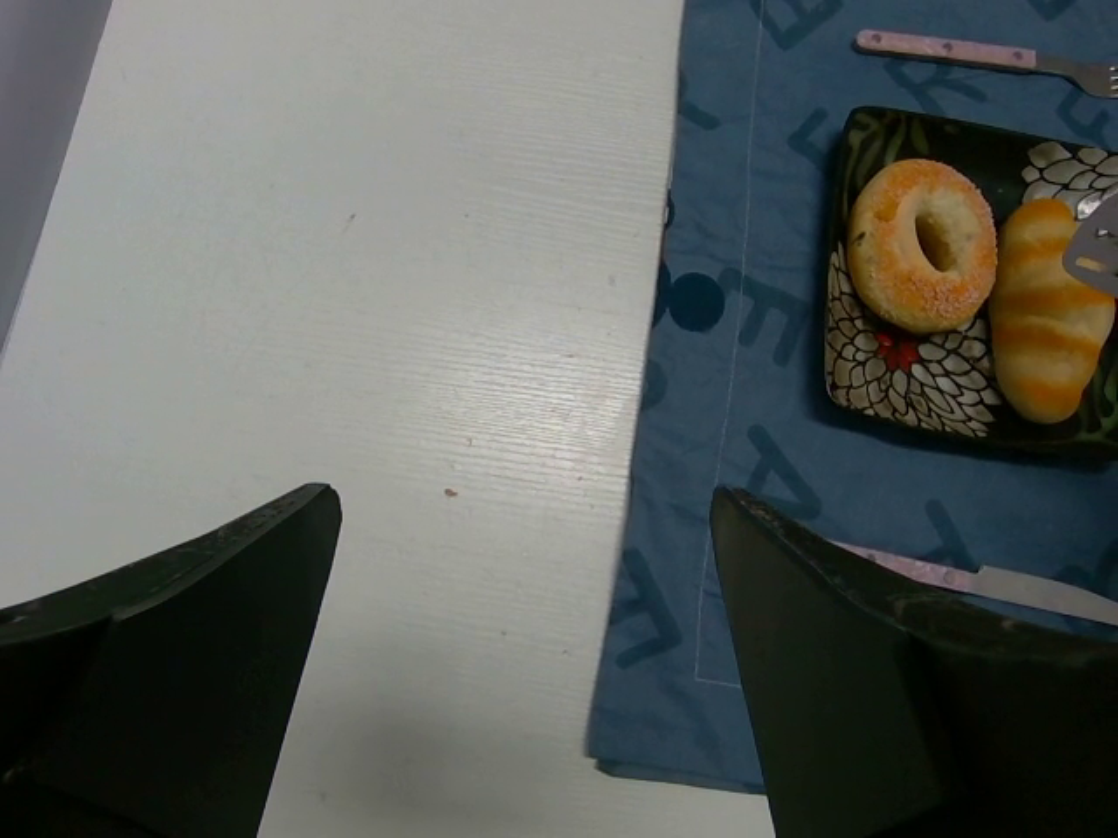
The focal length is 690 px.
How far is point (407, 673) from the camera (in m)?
0.355
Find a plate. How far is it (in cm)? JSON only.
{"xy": [921, 383], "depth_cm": 39.1}
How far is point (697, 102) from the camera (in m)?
0.420
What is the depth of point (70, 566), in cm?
35.4
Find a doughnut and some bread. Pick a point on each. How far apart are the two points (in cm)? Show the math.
Doughnut: at (921, 240), depth ≈ 38.7 cm
Bread: at (1050, 322), depth ≈ 37.1 cm
Difference in the image plane ≈ 7.9 cm
Depth difference = 38.7 − 37.1 = 1.6 cm
Distance = √(difference in the image plane² + depth difference²) = √(7.9² + 1.6²) = 8.1 cm
